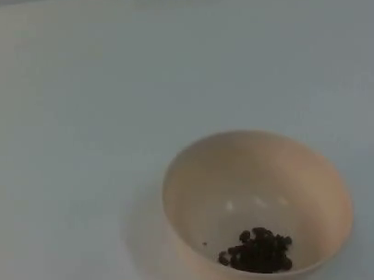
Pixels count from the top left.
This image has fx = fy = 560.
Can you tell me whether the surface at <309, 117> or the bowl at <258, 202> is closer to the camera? the bowl at <258, 202>
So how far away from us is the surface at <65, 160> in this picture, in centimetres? about 54.4 cm
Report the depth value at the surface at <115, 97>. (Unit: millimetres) about 617 mm
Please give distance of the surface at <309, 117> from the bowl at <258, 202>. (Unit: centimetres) about 13.6 cm
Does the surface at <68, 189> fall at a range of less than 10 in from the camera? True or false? false
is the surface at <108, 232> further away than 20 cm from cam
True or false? true
